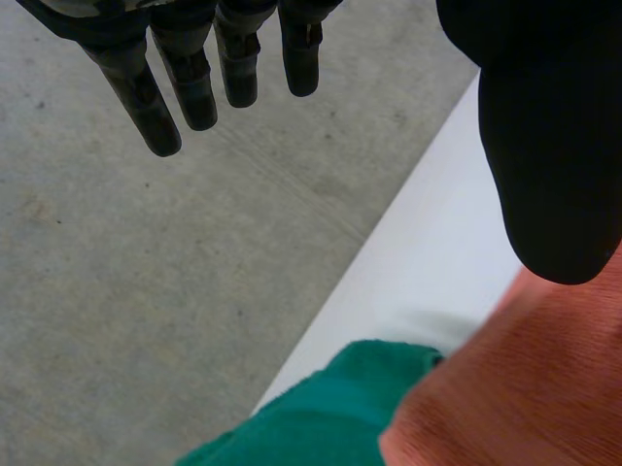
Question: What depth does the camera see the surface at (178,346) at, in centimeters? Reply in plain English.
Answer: The surface at (178,346) has a depth from the camera of 54.3cm.

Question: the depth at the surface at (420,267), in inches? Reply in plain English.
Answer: The surface at (420,267) sits 15.9in from the camera.

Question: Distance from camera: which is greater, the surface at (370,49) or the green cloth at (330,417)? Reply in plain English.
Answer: Comparing how far the surface at (370,49) and the green cloth at (330,417) are from the camera, the farther is the surface at (370,49).

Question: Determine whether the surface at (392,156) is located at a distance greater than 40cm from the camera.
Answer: Yes

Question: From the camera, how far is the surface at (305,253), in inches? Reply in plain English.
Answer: Looking through the camera, the surface at (305,253) is about 23.7in away.

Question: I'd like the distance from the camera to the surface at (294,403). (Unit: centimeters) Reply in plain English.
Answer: The distance between the lens and the surface at (294,403) is 32.3cm.

